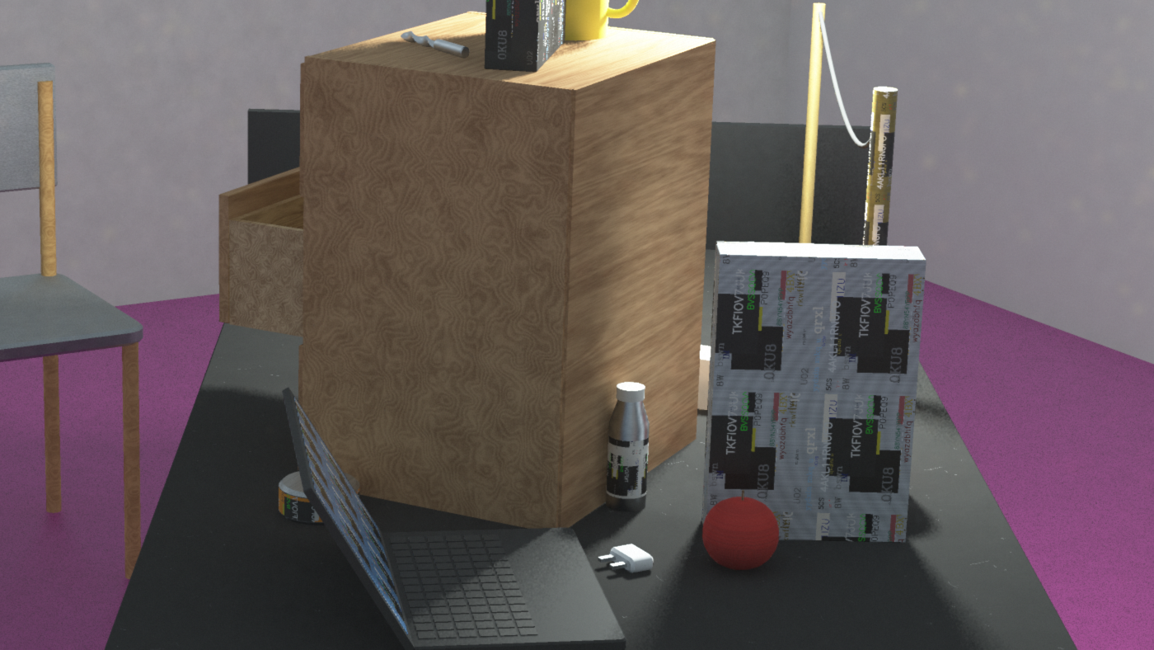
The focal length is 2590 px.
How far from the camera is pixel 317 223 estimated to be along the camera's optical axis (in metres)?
2.73

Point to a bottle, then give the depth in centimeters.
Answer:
[627,450], 274.4 centimeters

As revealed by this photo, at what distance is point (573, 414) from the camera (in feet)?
8.79

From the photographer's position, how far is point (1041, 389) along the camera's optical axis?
19.204 ft

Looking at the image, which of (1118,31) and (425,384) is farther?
(1118,31)

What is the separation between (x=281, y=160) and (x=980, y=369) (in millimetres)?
2592

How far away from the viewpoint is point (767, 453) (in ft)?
8.76

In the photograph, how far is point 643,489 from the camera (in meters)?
2.77

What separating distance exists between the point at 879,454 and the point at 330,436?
58.9 centimetres

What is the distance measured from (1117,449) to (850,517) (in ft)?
9.49

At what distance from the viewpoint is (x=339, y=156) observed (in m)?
2.70

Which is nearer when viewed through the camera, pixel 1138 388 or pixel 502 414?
pixel 502 414

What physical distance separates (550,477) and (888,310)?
0.39 m

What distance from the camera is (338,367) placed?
2.76m

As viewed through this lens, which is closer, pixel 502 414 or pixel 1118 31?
pixel 502 414

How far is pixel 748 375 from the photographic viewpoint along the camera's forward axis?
2.65m

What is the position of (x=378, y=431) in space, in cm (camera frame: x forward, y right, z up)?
(275.8, -21.1, -11.4)

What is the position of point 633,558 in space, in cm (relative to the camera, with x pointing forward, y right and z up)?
(258.7, 5.6, -23.4)
